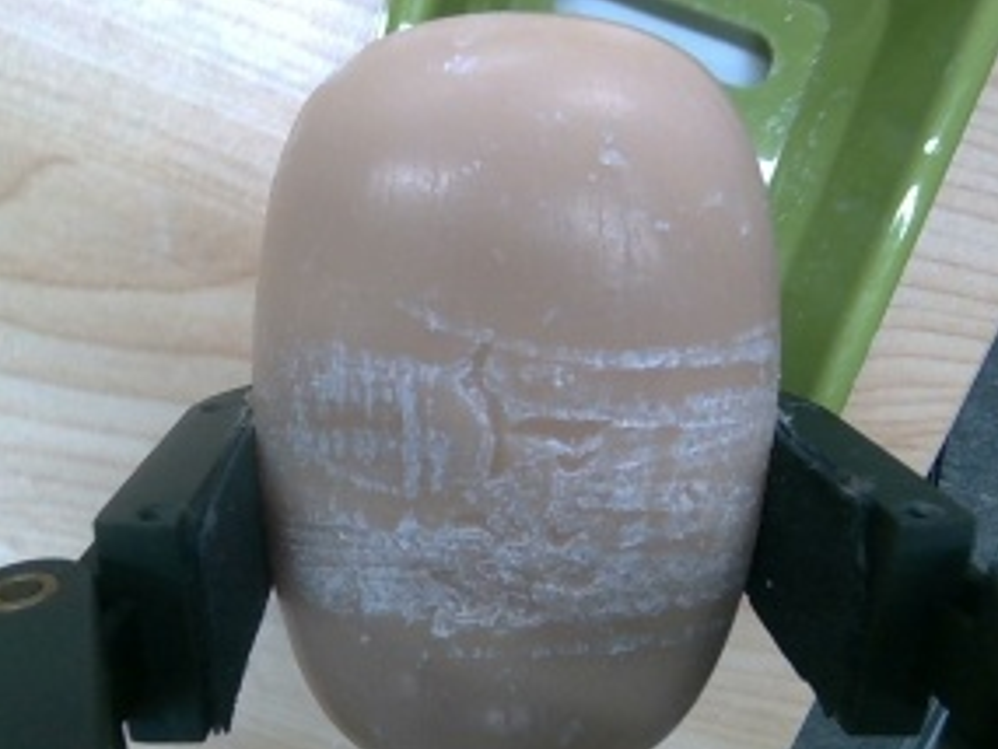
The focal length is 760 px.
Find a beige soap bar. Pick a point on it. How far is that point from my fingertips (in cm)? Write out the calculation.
Where the fingertips would meet: at (517, 460), depth ≈ 11.2 cm
Beige soap bar: at (516, 323), depth ≈ 6.8 cm
Forward = object depth - fingertip depth = 6.8 - 11.2 = -4.4 cm
Right of the fingertips ≈ -0.4 cm
Down from the fingertips ≈ -1.5 cm
Distance = √(forward² + right² + down²) = √((-4.4)² + (-0.4)² + (-1.5)²) = 4.7 cm
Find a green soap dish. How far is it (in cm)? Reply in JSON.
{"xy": [859, 96], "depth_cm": 14.1}
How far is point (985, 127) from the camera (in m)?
0.154
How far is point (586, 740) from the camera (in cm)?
8.1
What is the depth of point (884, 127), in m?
0.131
